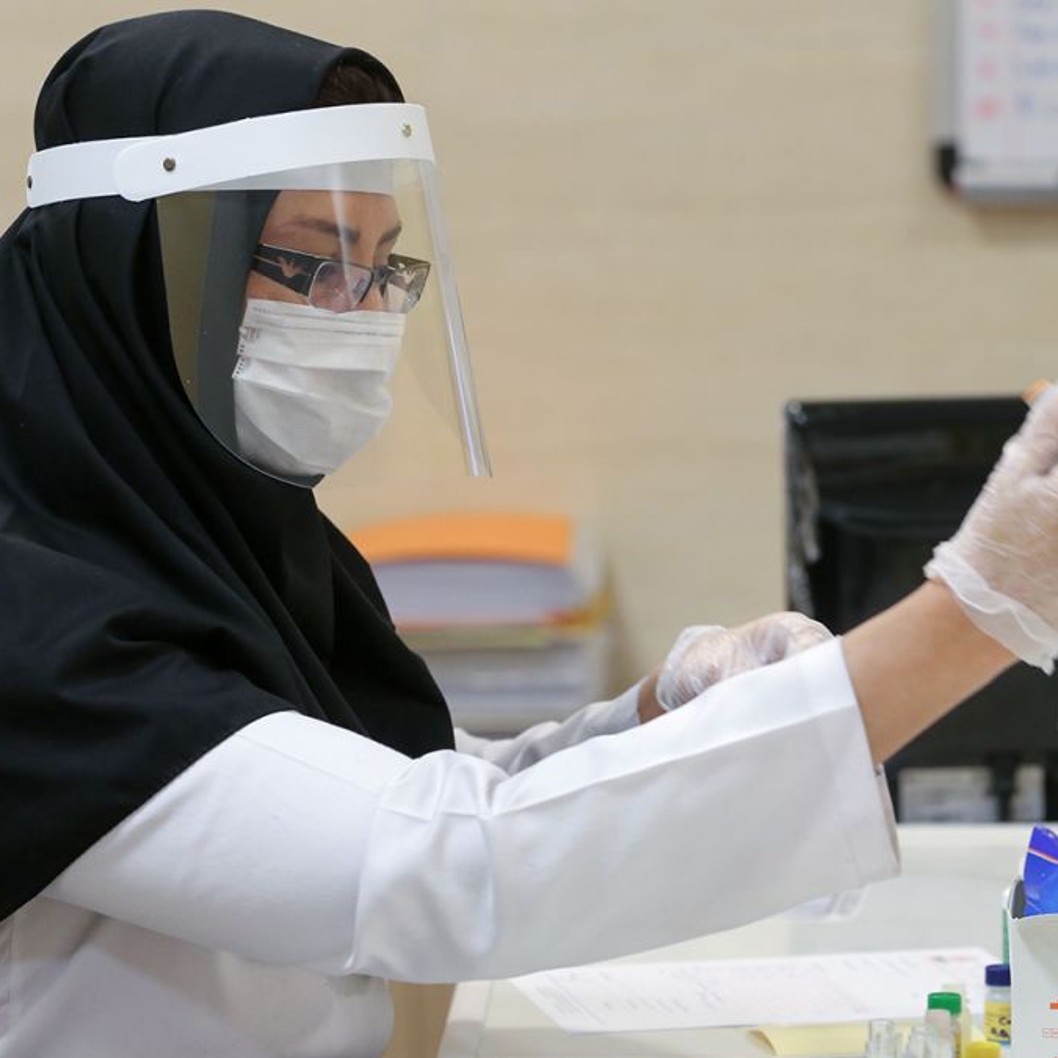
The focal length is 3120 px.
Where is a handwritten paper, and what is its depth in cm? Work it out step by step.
Location: (748, 992)
Endpoints: (532, 1000), (981, 975)
Apparent size = √((981 − 532)² + (1000 − 975)²) = 450 px
Actual size ≈ 27.1 cm
Depth = focal length × actual size / apparent size = 3120 × 27.1 / 450 = 187.9 cm
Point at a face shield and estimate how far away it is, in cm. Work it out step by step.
Location: (297, 279)
Endpoints: (165, 135), (481, 472)
Apparent size = √((481 − 165)² + (472 − 135)²) = 462 px
Actual size ≈ 25.4 cm
Depth = focal length × actual size / apparent size = 3120 × 25.4 / 462 = 171.5 cm
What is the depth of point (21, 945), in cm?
161.5
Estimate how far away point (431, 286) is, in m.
1.795
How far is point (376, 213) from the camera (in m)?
1.735
